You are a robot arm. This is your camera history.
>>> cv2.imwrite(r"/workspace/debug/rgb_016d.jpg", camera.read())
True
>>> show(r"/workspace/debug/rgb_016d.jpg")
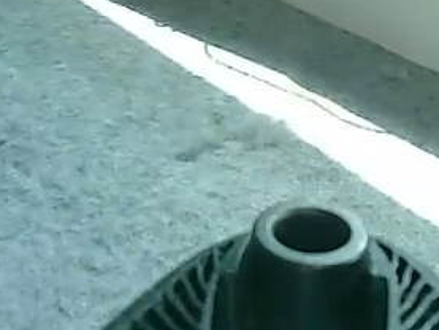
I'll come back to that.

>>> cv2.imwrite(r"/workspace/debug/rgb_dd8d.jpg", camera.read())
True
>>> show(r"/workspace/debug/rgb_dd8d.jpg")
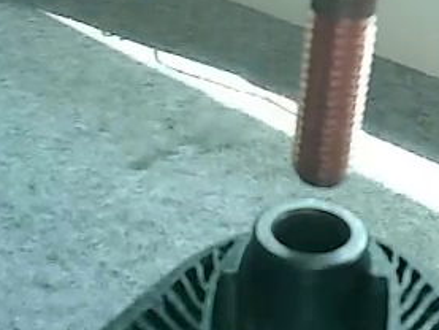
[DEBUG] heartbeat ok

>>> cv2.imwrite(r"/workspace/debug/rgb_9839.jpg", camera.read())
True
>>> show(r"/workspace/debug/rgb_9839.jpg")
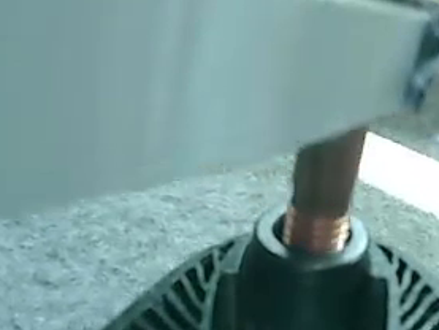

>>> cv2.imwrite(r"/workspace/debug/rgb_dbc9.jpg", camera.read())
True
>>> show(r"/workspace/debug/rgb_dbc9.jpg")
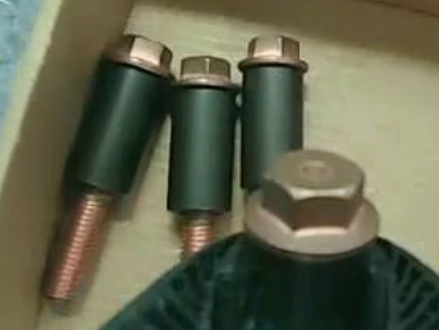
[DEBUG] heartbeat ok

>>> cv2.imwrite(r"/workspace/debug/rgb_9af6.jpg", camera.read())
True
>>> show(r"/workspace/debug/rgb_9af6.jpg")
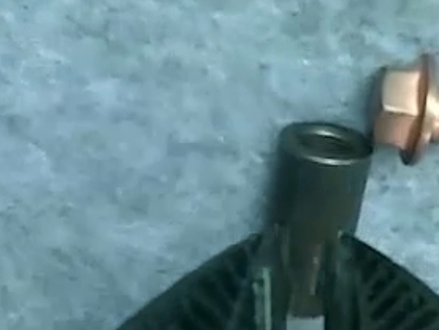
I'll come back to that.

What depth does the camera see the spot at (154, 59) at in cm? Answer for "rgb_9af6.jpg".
The camera is 14.2 cm from the spot at (154, 59).
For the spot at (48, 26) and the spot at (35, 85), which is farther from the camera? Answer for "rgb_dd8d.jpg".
Probably the spot at (48, 26).
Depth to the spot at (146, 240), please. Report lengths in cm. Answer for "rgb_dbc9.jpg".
Close to 22.1 cm.
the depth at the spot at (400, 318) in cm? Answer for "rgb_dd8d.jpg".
About 10.2 cm from the camera.
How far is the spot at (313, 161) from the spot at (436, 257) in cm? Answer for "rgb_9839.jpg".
25.8 cm or so.
